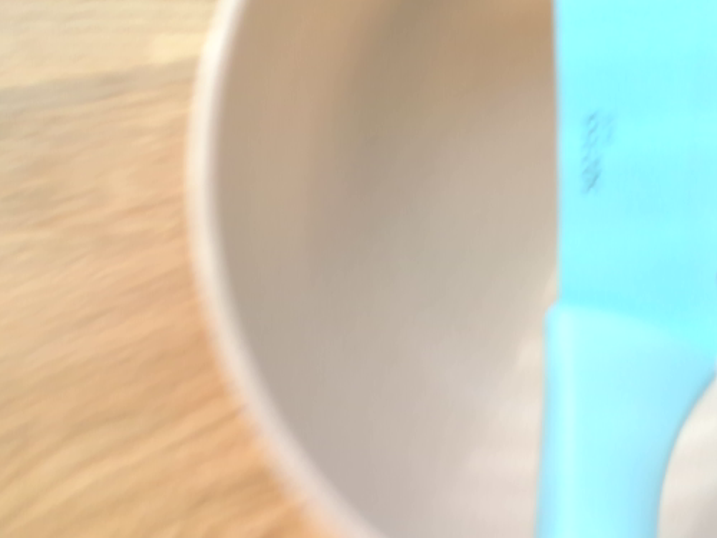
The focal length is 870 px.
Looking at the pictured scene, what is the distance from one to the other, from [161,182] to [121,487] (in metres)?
0.092

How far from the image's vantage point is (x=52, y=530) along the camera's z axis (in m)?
0.262

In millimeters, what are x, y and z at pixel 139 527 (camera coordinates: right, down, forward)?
(-65, 77, 263)

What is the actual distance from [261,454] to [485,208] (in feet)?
0.330

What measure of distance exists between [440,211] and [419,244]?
0.041 feet

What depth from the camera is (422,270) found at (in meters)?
0.250

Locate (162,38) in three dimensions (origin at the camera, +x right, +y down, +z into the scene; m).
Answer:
(-0.060, -0.071, 0.270)

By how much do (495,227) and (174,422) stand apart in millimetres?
113

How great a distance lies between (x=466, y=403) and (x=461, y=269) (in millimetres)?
40

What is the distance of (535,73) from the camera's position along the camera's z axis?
9.97 inches

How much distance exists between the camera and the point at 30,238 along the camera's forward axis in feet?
0.871

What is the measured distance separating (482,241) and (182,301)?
93 mm

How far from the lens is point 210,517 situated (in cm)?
26.4

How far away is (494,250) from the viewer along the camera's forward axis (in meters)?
0.259

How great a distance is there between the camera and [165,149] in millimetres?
268

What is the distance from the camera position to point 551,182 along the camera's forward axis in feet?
0.854

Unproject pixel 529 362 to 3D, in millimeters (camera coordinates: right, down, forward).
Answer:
(52, 28, 260)

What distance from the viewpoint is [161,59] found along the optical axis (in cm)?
26.9
